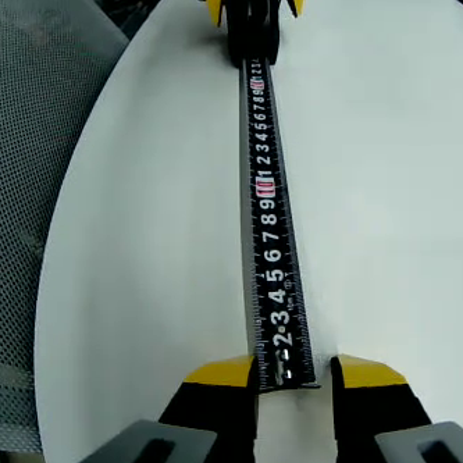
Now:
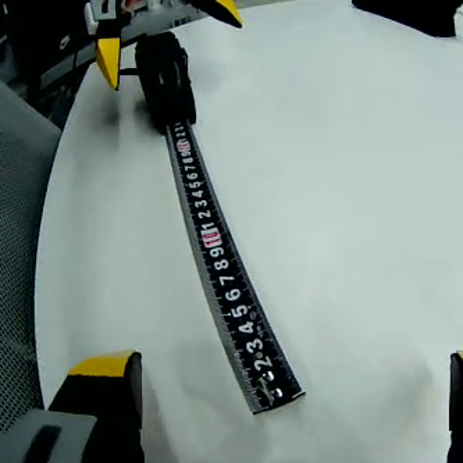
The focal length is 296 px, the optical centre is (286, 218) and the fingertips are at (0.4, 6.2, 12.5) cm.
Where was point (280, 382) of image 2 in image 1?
[294, 365]
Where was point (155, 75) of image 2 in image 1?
[243, 6]
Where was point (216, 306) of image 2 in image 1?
[250, 262]
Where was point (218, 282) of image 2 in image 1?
[261, 238]
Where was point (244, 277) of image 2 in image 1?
[289, 240]
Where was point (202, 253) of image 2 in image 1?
[251, 201]
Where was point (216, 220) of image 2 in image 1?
[274, 170]
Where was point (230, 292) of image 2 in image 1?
[270, 252]
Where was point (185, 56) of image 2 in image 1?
out of view
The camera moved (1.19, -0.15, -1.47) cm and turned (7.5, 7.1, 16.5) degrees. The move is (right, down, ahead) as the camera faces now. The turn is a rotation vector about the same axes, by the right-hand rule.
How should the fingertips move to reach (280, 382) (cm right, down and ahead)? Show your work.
Same point in image 1: (294, 365)
Lens distortion: too large to triangulate
Depth by eye ≈ 12.0 cm
Right of the camera ≈ -0.3 cm
Down from the camera ≈ 7.4 cm
Offset = (right, down, depth) - fingertips = (-0.3, 7.4, 12.0) - (0.4, 6.2, 12.5) = (-0.7, 1.2, -0.5) cm
Between the fingers? maybe
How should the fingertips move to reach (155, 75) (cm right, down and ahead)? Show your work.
Same point in image 1: (243, 6)
Lens distortion: too large to triangulate
Depth by eye ≈ 22.0 cm
Right of the camera ≈ -11.6 cm
Down from the camera ≈ -12.6 cm
Offset = (right, down, depth) - fingertips = (-11.6, -12.6, 22.0) - (0.4, 6.2, 12.5) = (-12.0, -18.8, 9.5) cm
Between the fingers? no
